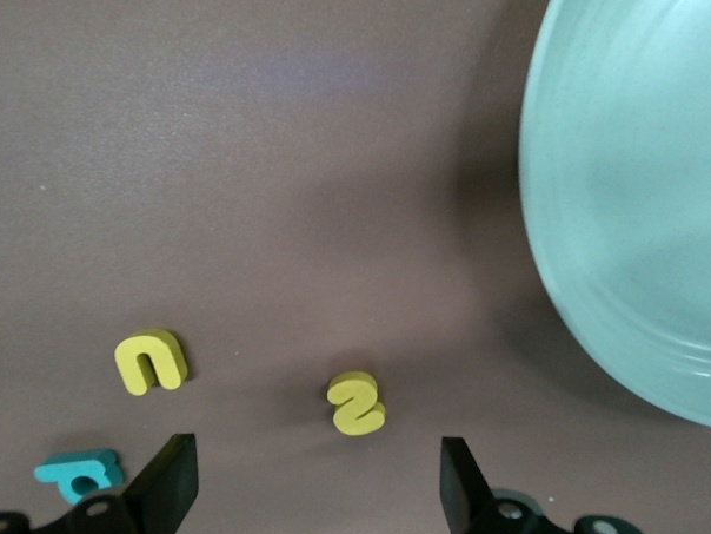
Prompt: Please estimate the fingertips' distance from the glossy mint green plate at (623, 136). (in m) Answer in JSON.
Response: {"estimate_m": 0.15}

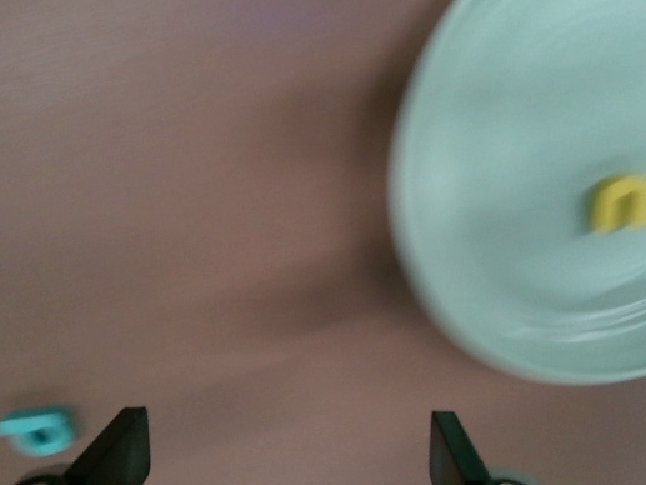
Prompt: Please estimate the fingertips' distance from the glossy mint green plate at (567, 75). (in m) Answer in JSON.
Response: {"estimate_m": 0.17}

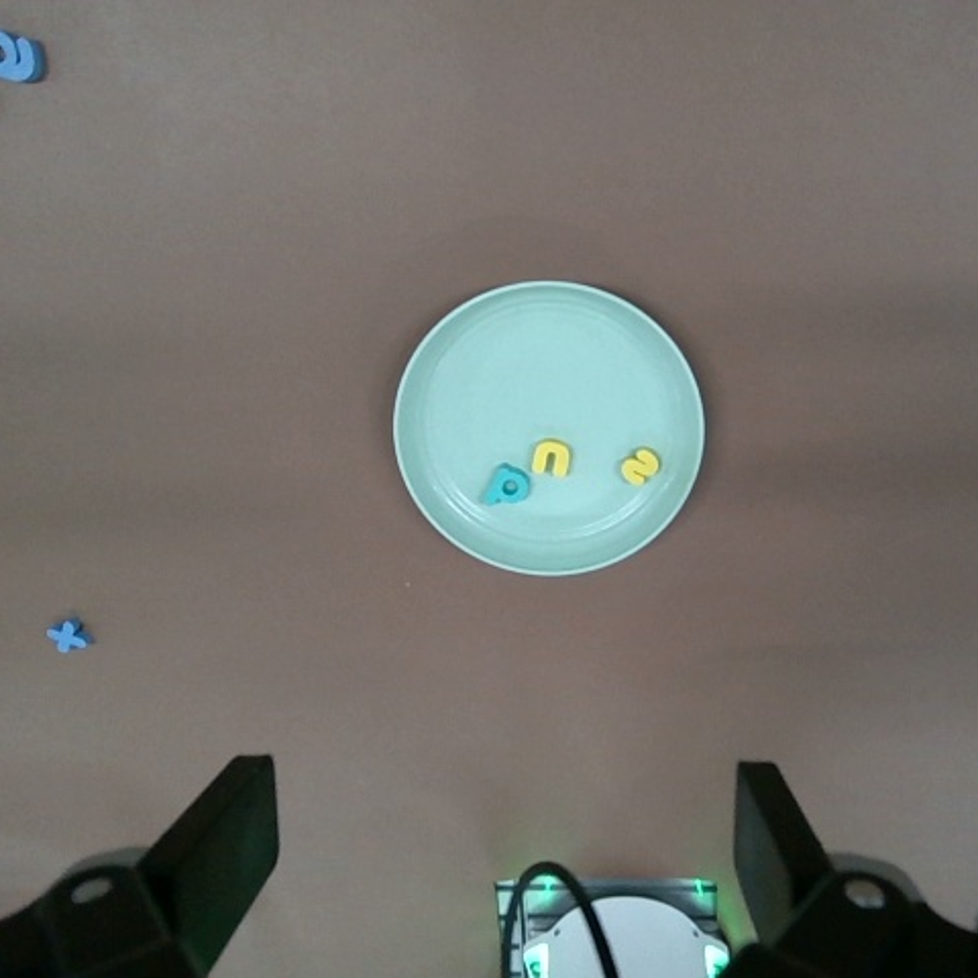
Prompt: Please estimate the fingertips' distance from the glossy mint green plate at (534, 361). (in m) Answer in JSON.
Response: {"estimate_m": 0.37}

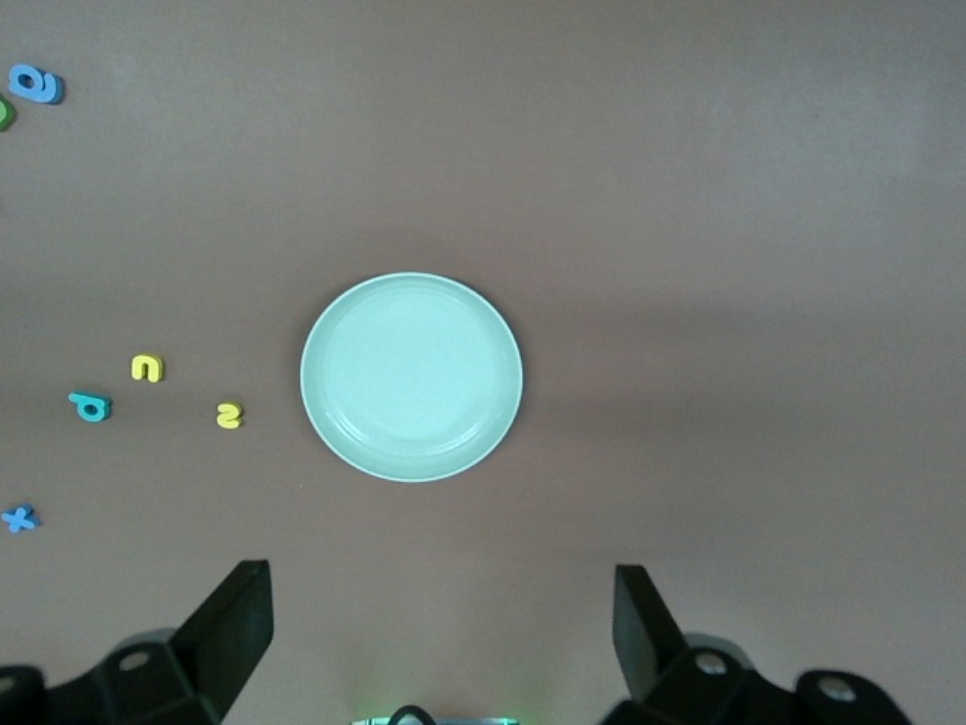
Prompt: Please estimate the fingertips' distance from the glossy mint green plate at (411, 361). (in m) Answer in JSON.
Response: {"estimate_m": 0.39}

